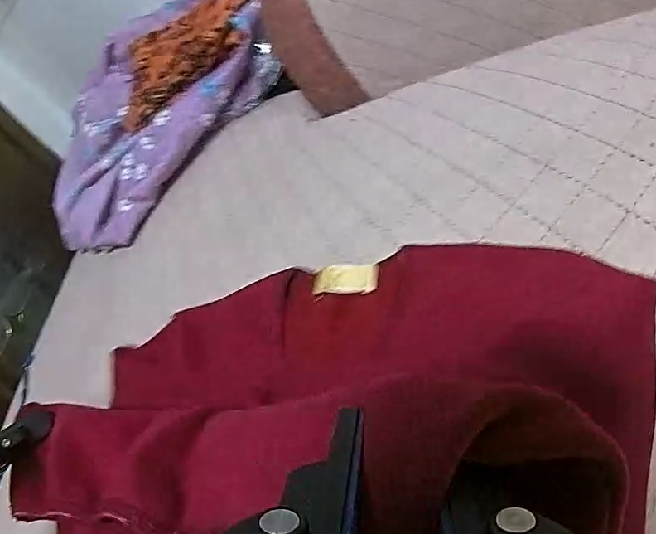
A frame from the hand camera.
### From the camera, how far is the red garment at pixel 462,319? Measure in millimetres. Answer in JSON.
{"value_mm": 261}

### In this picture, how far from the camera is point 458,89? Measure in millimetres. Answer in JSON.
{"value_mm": 420}

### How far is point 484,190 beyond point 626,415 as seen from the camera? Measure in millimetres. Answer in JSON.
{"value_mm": 157}

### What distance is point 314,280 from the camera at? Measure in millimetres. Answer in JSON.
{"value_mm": 362}

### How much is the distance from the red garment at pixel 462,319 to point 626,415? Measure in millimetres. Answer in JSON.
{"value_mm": 111}

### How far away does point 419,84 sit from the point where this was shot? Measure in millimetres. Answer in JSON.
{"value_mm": 472}

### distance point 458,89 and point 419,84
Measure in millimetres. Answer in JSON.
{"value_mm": 62}

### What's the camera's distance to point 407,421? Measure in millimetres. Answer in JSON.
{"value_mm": 94}

